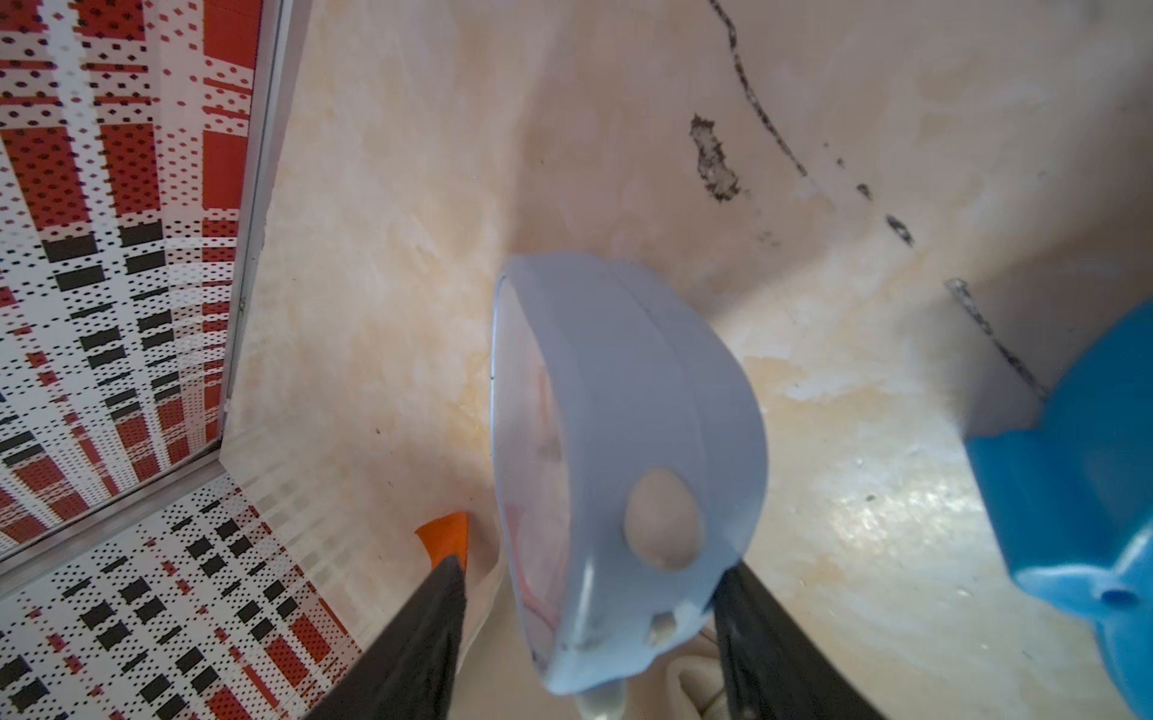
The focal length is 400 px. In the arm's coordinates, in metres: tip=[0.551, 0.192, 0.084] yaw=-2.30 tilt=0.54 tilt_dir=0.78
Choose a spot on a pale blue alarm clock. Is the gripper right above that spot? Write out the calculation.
Pale blue alarm clock: pixel (623, 437)
Where the gripper would land: (581, 584)
Offset right in the image ≈ 0.010 m
Offset up in the image ≈ 0.043 m
Image right, in the arm's axes = (cos(yaw), sin(yaw)) = (cos(-2.30), sin(-2.30)) = (-0.666, -0.746)
Image up, in the arm's axes = (-sin(yaw), cos(yaw)) = (0.746, -0.666)
Move = offset right × image right + offset up × image up = 0.010 × (-0.666, -0.746) + 0.043 × (0.746, -0.666) = (0.025, -0.036) m
Target = tip + move = (0.551, 0.192) + (0.025, -0.036) = (0.576, 0.156) m
Length of the move = √(0.025² + (-0.036)²) = 0.044 m
Lined up (within 0.02 m)? 0.044 ≥ 0.02, so no
